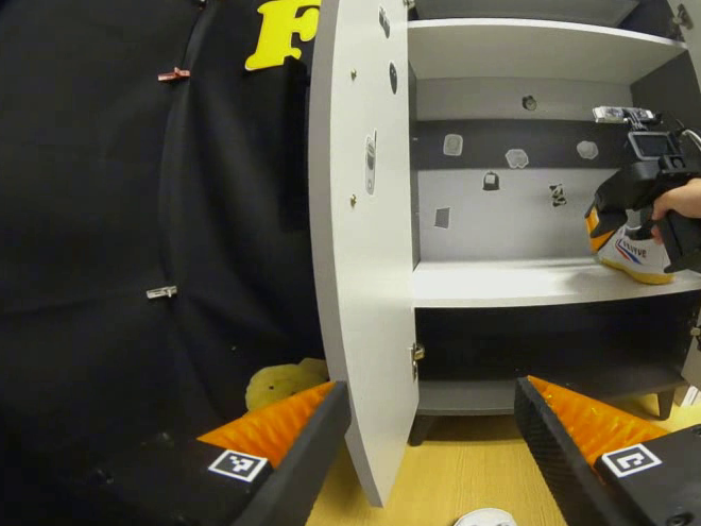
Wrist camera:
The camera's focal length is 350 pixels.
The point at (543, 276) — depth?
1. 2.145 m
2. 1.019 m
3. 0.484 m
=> 3
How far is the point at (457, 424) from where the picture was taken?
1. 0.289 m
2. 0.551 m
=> 2
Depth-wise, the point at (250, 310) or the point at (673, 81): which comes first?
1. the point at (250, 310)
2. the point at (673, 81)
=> 2
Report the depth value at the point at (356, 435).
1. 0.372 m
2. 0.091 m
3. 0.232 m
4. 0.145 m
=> 3
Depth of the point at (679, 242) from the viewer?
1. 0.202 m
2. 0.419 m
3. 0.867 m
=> 1
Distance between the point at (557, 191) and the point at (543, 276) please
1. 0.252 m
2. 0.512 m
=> 1
